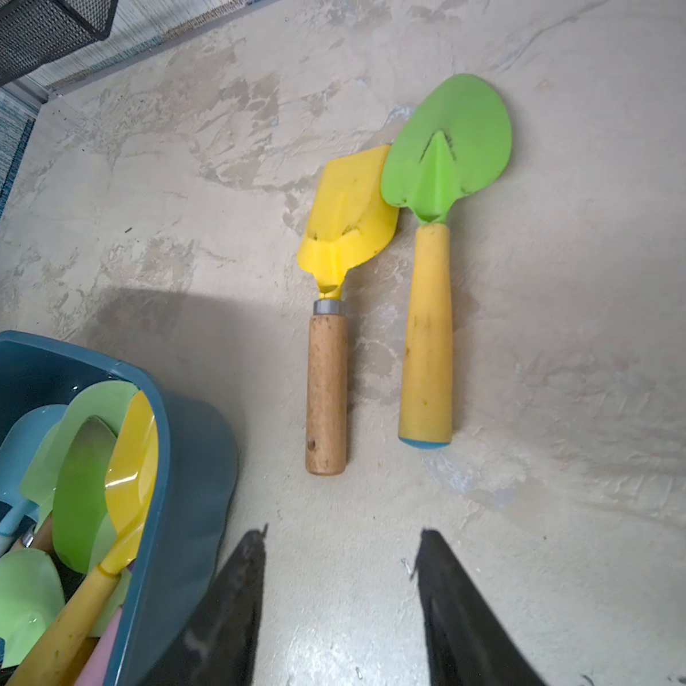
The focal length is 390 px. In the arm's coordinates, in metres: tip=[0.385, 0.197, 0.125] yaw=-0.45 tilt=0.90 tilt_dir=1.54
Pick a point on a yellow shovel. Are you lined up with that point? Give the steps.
Yellow shovel: at (132, 467)
Where the gripper would land if lowered vertically: (445, 525)
Error right in the picture ≈ -0.200 m
Error up in the picture ≈ 0.025 m
Picture right, in the arm's axes = (cos(yaw), sin(yaw)) = (cos(-0.45), sin(-0.45)) = (0.900, -0.435)
Picture up, in the arm's axes = (-sin(yaw), cos(yaw)) = (0.435, 0.900)
Move = error right × picture right + error up × picture up = -0.200 × (0.900, -0.435) + 0.025 × (0.435, 0.900) = (-0.169, 0.110) m
Goal = tip + move = (0.385, 0.197) + (-0.169, 0.110) = (0.216, 0.307) m
Distance to move = √((-0.169)² + 0.110²) = 0.202 m
Lined up (within 0.02 m)? 0.202 ≥ 0.02, so no
